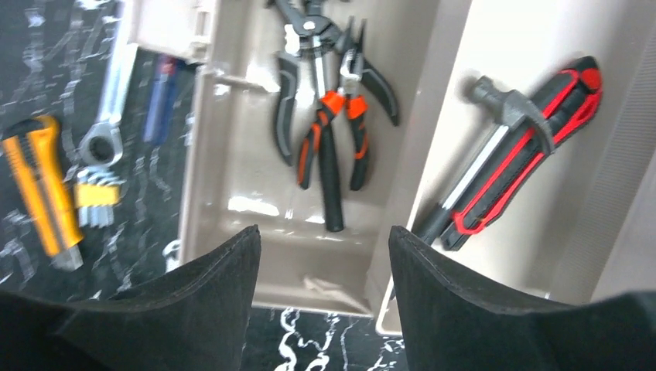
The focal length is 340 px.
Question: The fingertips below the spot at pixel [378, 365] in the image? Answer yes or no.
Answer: No.

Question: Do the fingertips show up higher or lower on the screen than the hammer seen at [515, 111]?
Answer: The fingertips are lower in the image.

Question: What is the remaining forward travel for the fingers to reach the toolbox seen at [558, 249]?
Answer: Looks like 5.1 centimetres.

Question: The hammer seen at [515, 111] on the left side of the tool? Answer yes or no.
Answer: No.

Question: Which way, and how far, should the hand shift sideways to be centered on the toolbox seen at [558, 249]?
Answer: Around 18.9 centimetres right.

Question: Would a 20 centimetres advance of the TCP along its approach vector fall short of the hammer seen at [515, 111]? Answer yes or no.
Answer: No.

